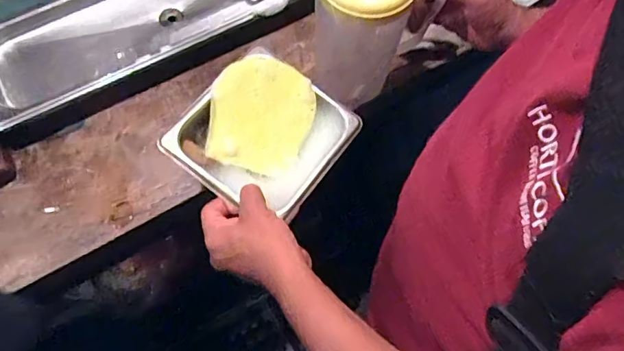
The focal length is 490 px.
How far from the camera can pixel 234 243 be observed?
0.455m

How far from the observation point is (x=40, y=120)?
0.616 meters

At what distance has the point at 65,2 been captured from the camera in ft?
2.192

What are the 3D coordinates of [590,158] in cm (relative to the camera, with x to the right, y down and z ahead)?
(12.0, -0.8, 21.1)

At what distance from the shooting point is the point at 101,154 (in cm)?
63.3

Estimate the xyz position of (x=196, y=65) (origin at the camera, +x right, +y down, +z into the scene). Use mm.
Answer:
(-158, -150, 668)

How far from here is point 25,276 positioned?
1.897 ft

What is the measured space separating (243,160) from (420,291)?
0.227 metres

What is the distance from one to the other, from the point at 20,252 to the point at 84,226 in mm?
81

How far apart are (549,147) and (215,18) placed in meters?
0.538

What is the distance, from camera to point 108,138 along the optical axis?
643mm

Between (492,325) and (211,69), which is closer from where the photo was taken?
(492,325)

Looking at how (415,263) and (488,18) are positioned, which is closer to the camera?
(415,263)

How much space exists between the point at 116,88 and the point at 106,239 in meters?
0.196

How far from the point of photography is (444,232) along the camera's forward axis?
0.386m

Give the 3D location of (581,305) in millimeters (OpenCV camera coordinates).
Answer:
(115, 55, 209)

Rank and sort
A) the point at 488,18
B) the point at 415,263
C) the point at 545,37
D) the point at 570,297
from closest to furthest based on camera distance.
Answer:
1. the point at 570,297
2. the point at 545,37
3. the point at 415,263
4. the point at 488,18

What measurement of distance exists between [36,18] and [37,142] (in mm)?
172

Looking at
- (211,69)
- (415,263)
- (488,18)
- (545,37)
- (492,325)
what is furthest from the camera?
(211,69)

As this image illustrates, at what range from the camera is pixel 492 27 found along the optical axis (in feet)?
1.775

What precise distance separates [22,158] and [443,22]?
21.89 inches

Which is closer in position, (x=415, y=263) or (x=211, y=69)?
(x=415, y=263)

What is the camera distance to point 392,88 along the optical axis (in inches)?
27.36
